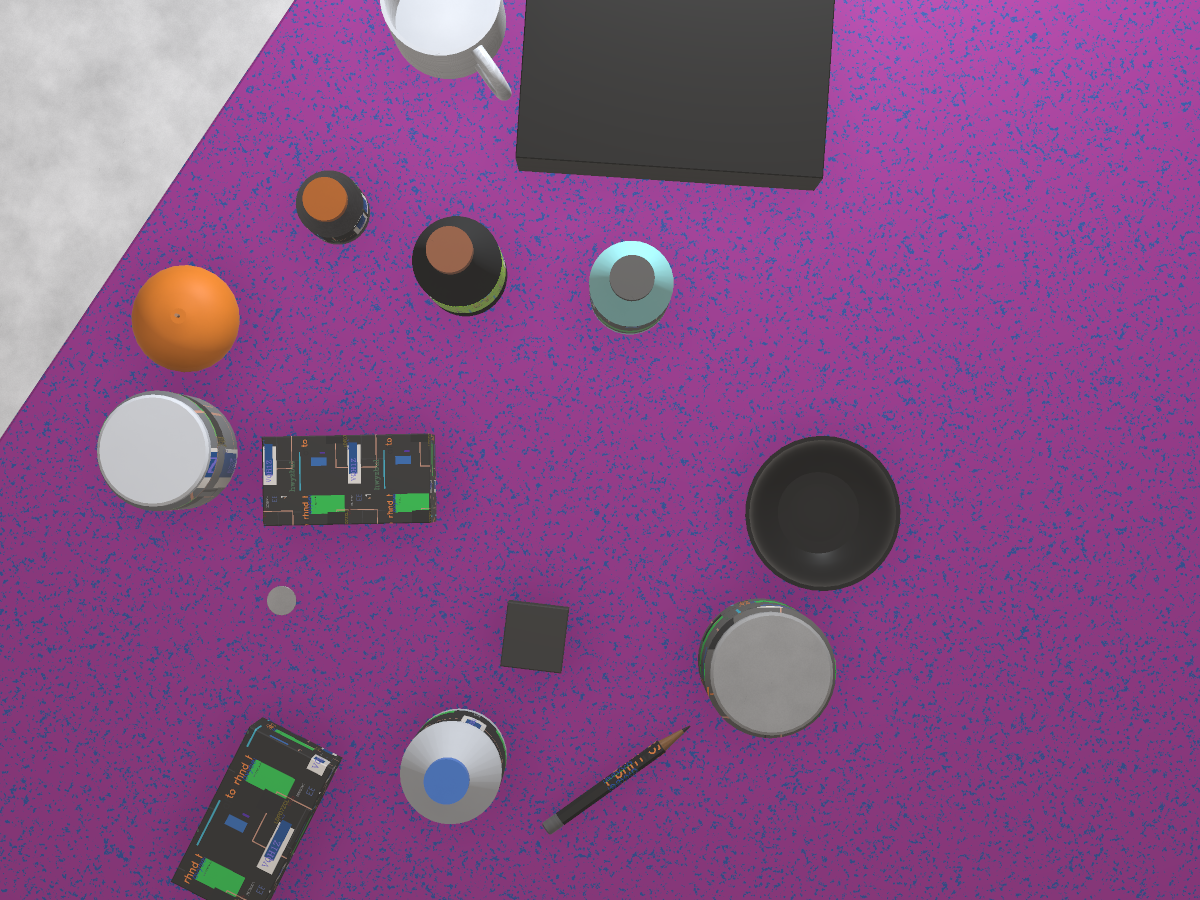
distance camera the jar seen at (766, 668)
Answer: That's 1.93 meters.
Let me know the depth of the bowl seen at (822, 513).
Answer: The bowl seen at (822, 513) sits about 2.08 meters away.
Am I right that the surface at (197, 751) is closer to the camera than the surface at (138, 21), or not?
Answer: Yep.
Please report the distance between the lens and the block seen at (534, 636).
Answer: Approximately 2.04 meters.
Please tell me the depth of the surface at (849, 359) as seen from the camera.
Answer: 2.08 meters from the camera.
